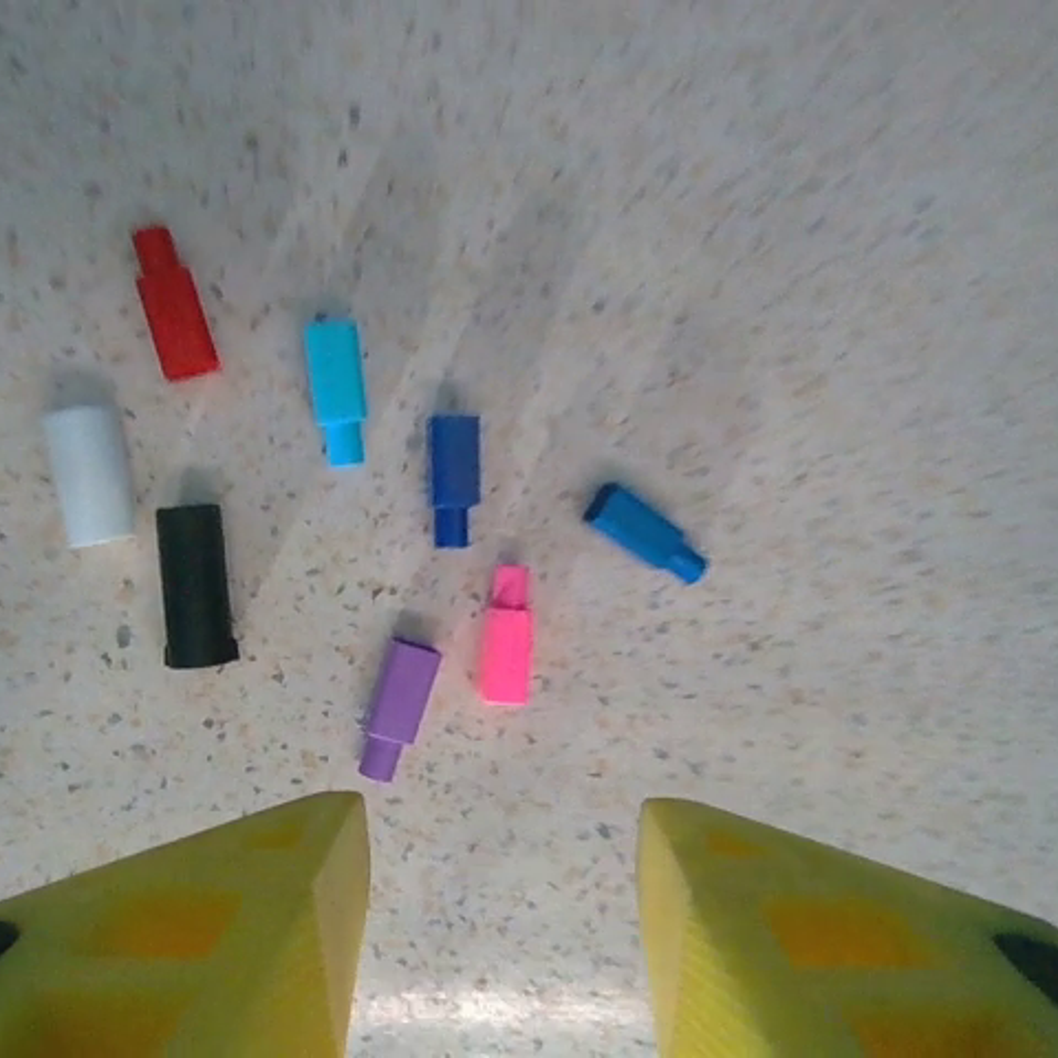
When a scanner sweeps this picture from top to bottom, does it reach the pink cap seen at (505,651) later than the blue cap seen at (329,340)? Answer: Yes.
Were the pink cap seen at (505,651) and the black cap seen at (188,530) swapped, would the camera then see the pink cap seen at (505,651) to the right or left of the black cap seen at (188,530)? Answer: Left.
If a horizontal line swept up the image from its bottom edge, which would it touch first, the blue cap seen at (329,340) or the pink cap seen at (505,651)? Answer: The pink cap.
To move the black cap seen at (188,530) away from the middle of the image, do I slide it left or right? Answer: Left.
Which half of the picture (right or left) would you mask so that the blue cap seen at (329,340) stays visible? Answer: Right.
